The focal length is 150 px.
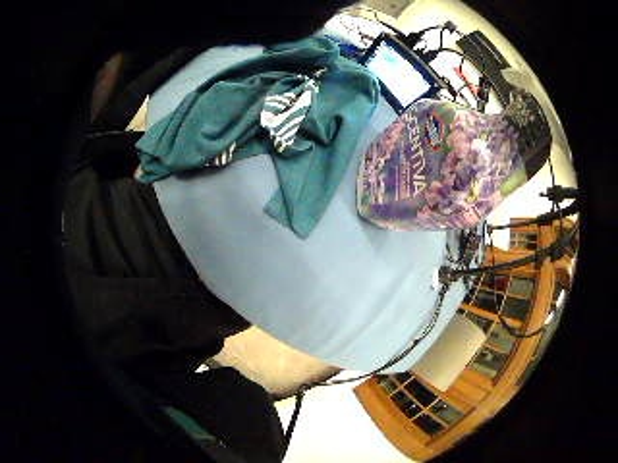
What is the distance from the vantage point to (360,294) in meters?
0.173

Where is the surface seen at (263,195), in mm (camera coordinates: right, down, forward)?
(-53, -29, 148)

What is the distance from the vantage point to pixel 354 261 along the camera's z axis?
17.1cm

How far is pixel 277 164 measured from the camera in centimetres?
14.3

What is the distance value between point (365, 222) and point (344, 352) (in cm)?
19.5

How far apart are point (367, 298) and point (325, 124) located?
0.220m

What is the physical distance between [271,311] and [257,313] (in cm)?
1.6

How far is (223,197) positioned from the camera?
138 millimetres

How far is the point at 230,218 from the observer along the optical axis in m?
0.140

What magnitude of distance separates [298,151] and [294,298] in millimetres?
161

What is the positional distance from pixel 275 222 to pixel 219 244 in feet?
0.213

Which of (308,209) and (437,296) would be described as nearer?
(308,209)

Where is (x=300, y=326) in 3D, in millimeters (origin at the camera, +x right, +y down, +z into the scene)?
(-16, 128, 155)

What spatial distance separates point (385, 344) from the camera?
0.189 metres

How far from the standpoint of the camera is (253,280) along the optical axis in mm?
145

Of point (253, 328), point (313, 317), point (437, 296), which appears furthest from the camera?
point (253, 328)

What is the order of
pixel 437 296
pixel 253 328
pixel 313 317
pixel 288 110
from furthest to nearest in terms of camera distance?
pixel 253 328
pixel 437 296
pixel 313 317
pixel 288 110

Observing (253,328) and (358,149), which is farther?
(253,328)

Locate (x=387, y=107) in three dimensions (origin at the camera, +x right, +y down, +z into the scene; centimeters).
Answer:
(13.0, -20.6, 19.5)

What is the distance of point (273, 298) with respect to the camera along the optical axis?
14.9 centimetres

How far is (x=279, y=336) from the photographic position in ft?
0.491

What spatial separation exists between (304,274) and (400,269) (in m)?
0.144

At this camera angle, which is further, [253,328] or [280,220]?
[253,328]
